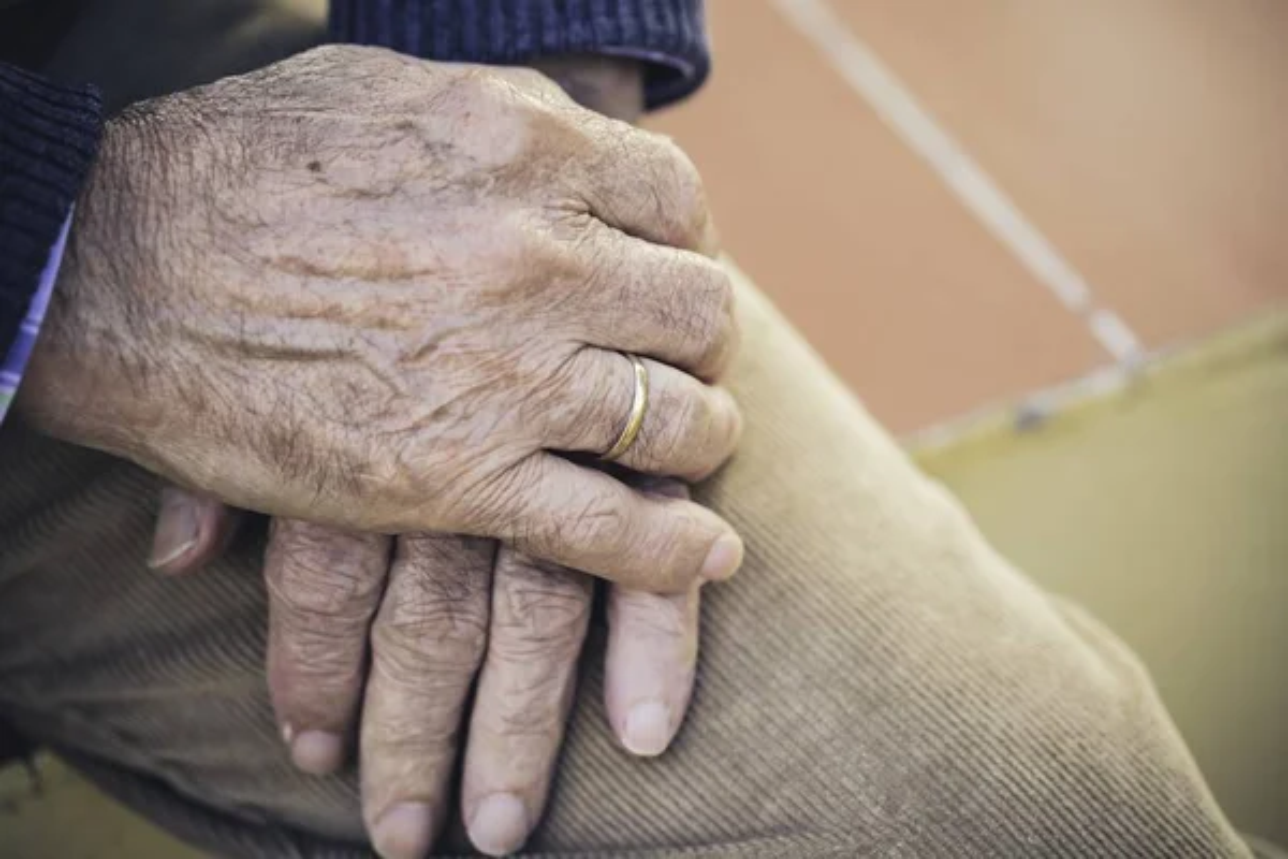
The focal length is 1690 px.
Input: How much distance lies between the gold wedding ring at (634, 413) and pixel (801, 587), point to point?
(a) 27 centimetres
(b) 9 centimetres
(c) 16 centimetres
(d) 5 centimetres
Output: d
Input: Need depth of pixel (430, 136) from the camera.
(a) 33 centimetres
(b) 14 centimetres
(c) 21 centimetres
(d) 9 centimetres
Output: a
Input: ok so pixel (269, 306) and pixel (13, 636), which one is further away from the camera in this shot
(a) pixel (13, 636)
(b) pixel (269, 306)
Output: a
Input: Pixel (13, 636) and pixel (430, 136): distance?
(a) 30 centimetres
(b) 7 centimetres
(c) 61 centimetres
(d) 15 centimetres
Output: d
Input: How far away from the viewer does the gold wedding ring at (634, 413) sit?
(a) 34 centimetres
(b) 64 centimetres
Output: a
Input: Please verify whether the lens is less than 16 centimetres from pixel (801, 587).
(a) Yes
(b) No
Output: b
